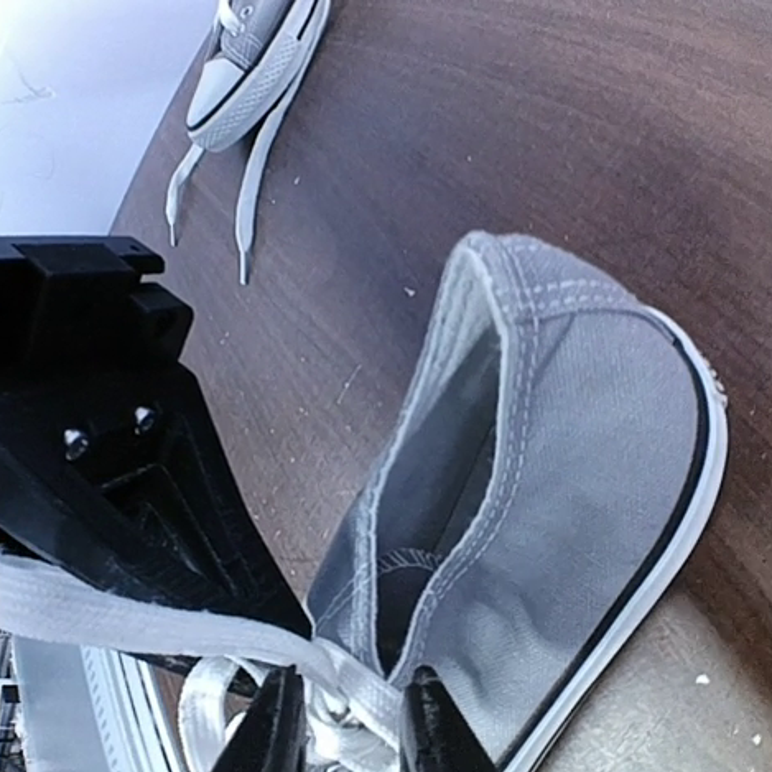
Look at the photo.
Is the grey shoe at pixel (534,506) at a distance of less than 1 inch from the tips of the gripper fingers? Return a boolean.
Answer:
False
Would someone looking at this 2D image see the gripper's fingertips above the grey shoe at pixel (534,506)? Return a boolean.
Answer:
False
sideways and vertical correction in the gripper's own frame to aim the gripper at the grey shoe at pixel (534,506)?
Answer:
Right: 36 mm; up: 24 mm
